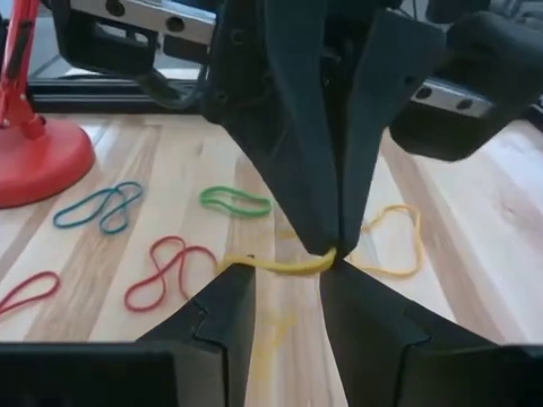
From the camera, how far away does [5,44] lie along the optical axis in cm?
37.2

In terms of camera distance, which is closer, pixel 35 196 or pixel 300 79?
pixel 300 79

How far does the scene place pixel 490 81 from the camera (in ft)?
0.496

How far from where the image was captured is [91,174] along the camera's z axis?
1.306 feet

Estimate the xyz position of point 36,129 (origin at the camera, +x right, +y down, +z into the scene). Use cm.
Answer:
(-26.2, -8.3, 39.6)

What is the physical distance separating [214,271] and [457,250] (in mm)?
212

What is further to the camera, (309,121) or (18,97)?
(18,97)

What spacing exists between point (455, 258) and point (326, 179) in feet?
0.883

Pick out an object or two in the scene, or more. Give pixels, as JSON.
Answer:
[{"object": "yellow rubber band", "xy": [279, 263]}]

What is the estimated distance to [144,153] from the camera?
1.432 feet

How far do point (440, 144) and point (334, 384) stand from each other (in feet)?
0.521

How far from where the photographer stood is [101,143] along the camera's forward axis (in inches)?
17.81

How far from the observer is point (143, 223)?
0.341m

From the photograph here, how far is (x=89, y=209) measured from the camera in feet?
1.157

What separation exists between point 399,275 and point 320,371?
11.0 cm

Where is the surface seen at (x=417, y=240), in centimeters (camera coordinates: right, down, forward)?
(13.1, 3.3, 33.6)

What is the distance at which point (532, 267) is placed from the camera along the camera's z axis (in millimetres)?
317
